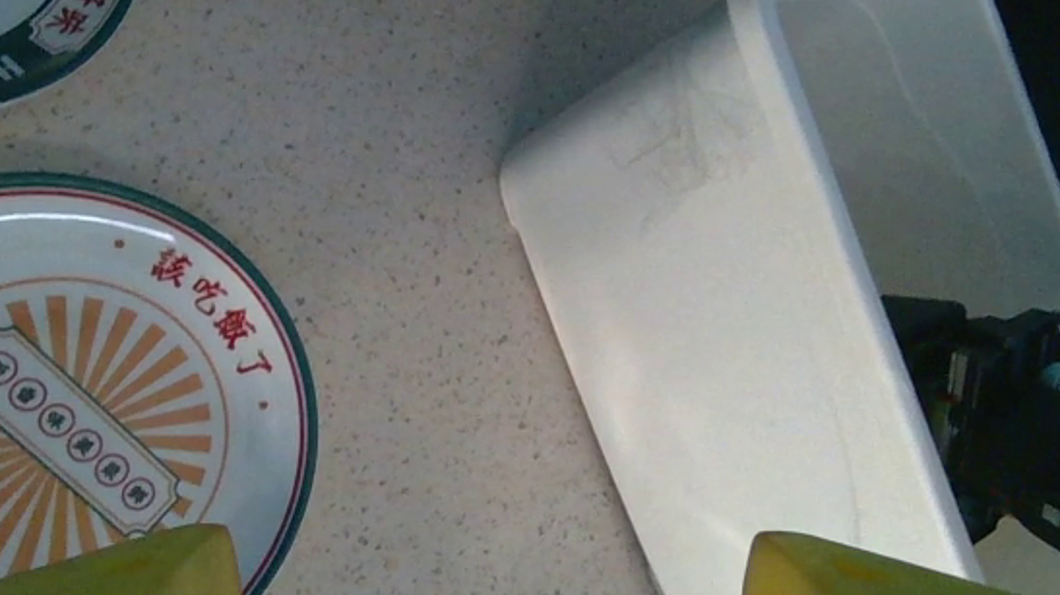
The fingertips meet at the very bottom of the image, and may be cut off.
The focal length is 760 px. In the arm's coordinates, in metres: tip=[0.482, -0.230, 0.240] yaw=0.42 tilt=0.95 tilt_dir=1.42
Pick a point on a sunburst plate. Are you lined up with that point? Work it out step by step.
Sunburst plate: at (53, 392)
Where the gripper would land if it went straight down: (114, 529)
Error right in the image ≈ -0.026 m
Error up in the image ≈ 0.045 m
Image right, in the arm's axes = (cos(yaw), sin(yaw)) = (cos(0.42), sin(0.42)) = (0.913, 0.408)
Image up, in the arm's axes = (-sin(yaw), cos(yaw)) = (-0.408, 0.913)
Move = error right · image right + error up · image up = -0.026 · (0.913, 0.408) + 0.045 · (-0.408, 0.913) = (-0.042, 0.030) m
Target = tip + move = (0.482, -0.230) + (-0.042, 0.030) = (0.440, -0.200) m
Distance to move = √((-0.042)² + 0.030²) = 0.052 m
Lined up (within 0.02 m)? 0.052 ≥ 0.02, so no
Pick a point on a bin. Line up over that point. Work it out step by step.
Bin: at (712, 314)
Where the gripper would land if it went straight down: (114, 529)
Error right in the image ≈ 0.192 m
Error up in the image ≈ 0.085 m
Image right, in the arm's axes = (cos(yaw), sin(yaw)) = (cos(0.42), sin(0.42)) = (0.913, 0.408)
Image up, in the arm's axes = (-sin(yaw), cos(yaw)) = (-0.408, 0.913)
Move = error right · image right + error up · image up = 0.192 · (0.913, 0.408) + 0.085 · (-0.408, 0.913) = (0.141, 0.156) m
Target = tip + move = (0.482, -0.230) + (0.141, 0.156) = (0.623, -0.074) m
Distance to move = √(0.141² + 0.156²) = 0.210 m
Already lined up (within 0.02 m)? 0.210 ≥ 0.02, so no
